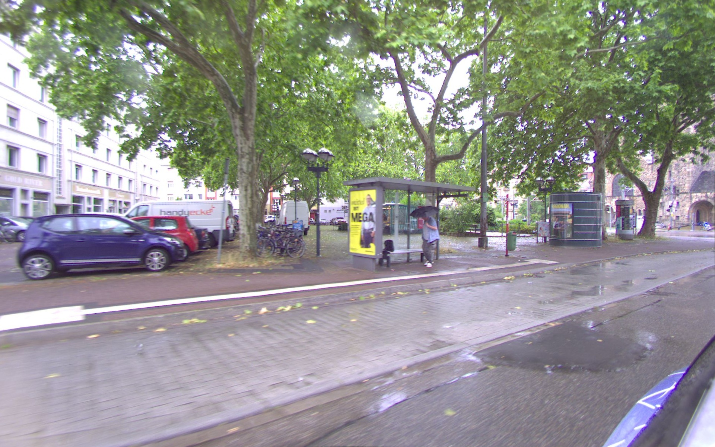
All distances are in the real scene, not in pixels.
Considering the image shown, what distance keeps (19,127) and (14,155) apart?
2.22m

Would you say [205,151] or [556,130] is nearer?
[556,130]

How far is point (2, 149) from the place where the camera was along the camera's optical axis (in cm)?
2755

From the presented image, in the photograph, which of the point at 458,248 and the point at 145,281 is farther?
the point at 458,248

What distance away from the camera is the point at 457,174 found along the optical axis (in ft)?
213

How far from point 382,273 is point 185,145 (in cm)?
2809

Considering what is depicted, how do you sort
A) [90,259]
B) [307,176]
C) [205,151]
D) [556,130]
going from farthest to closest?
[307,176] → [205,151] → [556,130] → [90,259]

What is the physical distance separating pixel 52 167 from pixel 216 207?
91.3ft

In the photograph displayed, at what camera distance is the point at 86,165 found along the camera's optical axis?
1600 inches

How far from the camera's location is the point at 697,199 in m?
69.4

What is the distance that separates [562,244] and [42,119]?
1630 inches

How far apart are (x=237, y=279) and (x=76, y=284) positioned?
306 cm

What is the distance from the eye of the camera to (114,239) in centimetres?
900

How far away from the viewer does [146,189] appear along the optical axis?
2426 inches

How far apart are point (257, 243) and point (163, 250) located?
4.43 metres

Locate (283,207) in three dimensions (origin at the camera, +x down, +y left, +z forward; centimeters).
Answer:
(-89, 561, 2994)

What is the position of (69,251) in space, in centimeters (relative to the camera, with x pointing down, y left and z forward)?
(72, 663, 865)

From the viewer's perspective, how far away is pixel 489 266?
1163cm

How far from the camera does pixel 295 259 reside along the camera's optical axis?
12.9 m

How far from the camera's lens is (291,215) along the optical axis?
2820cm

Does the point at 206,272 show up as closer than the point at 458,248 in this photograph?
Yes

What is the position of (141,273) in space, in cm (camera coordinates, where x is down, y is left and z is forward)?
(126, 510, 891)

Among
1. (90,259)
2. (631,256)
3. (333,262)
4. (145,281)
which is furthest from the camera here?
(631,256)
